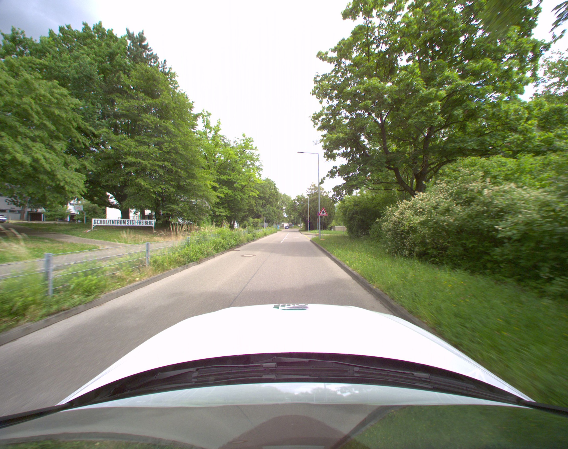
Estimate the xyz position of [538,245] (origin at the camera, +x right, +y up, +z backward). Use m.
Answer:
(4.59, -0.40, -3.89)

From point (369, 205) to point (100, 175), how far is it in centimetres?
2433

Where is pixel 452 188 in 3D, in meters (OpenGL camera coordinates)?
(5.62, 1.16, -7.25)

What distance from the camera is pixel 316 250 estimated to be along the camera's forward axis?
13.0m

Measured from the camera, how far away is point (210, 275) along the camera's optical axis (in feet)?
21.3

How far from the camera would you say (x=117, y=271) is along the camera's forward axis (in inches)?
206

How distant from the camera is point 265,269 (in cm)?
722

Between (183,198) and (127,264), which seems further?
(183,198)

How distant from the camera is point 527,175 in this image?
642cm

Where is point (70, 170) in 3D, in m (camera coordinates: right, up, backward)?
(-11.51, 2.78, -11.25)

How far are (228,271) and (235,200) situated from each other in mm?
28017

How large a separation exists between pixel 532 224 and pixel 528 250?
2.59ft

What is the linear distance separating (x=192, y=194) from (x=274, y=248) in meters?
11.9

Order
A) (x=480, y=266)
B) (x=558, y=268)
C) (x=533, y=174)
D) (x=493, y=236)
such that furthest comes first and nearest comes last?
(x=533, y=174)
(x=480, y=266)
(x=493, y=236)
(x=558, y=268)

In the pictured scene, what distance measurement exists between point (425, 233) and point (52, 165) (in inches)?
668

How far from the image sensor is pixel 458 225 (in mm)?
5473

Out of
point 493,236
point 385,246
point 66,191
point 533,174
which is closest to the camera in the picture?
point 493,236

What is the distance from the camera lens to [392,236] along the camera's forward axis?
8678mm

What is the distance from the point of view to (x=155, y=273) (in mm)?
6178

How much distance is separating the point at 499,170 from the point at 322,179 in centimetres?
799

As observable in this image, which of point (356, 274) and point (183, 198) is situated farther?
point (183, 198)

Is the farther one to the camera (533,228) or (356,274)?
(356,274)

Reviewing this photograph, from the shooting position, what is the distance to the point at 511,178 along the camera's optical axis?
6069 mm
